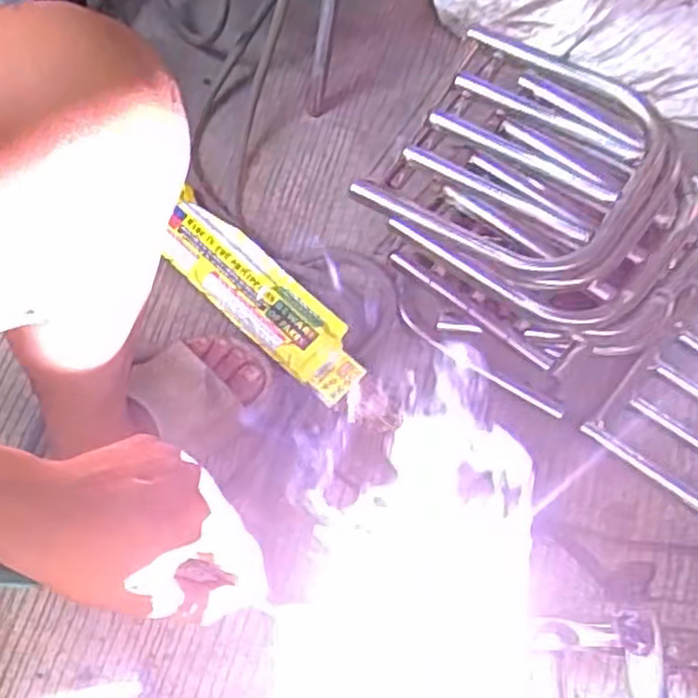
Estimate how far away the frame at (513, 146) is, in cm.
75.5
